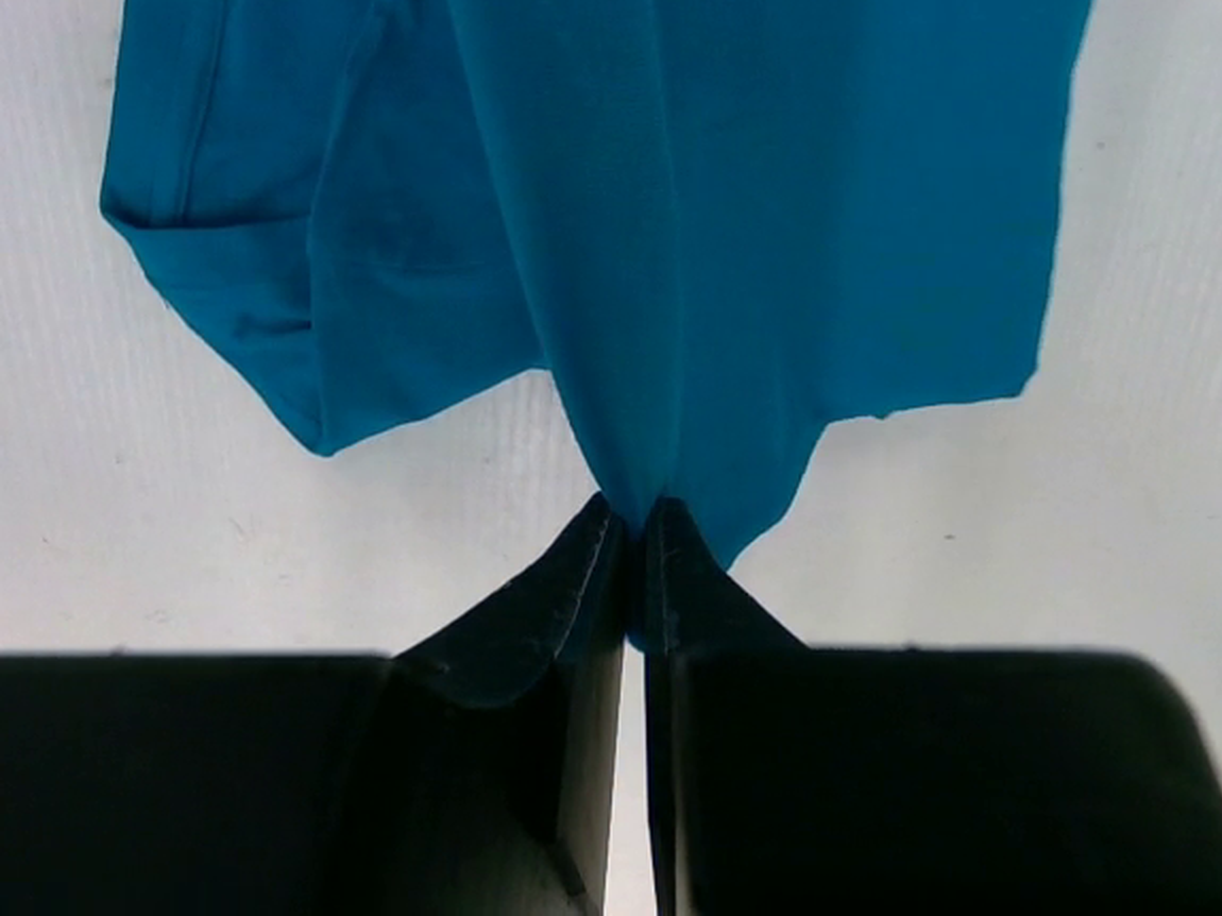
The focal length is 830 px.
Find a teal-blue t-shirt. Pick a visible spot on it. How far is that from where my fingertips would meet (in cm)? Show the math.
Where the fingertips would meet: at (639, 514), depth ≈ 14.9 cm
Teal-blue t-shirt: at (710, 160), depth ≈ 22.5 cm
Ahead = object depth - fingertip depth = 22.5 - 14.9 = 7.6 cm
Right of the fingertips ≈ 1.7 cm
Down from the fingertips ≈ -8.7 cm
Straight-line distance = √(ahead² + right² + down²) = √(7.6² + 1.7² + (-8.7)²) = 11.7 cm
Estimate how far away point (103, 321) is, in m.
0.23
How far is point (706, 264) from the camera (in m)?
0.23
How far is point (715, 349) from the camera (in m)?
0.24
